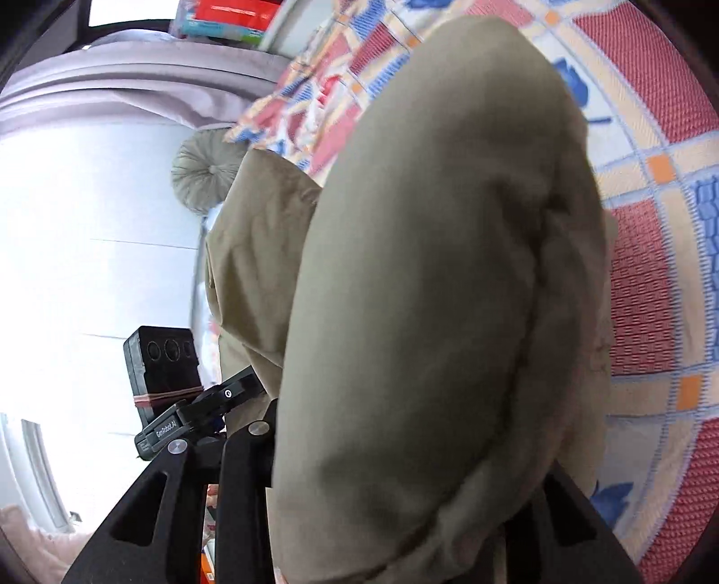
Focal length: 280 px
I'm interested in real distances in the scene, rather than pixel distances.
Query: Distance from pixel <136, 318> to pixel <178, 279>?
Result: It comes to 0.235 m.
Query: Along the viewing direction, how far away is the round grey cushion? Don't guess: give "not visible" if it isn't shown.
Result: I'd say 0.860 m.
